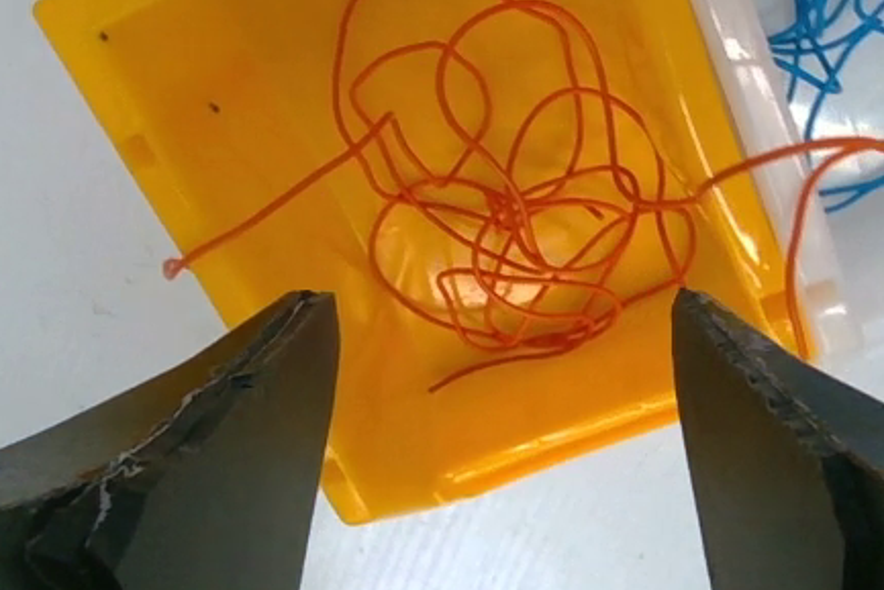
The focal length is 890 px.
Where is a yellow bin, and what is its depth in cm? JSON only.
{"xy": [229, 92], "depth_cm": 22.8}
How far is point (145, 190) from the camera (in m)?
0.190
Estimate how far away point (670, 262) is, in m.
0.276
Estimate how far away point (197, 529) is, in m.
0.085
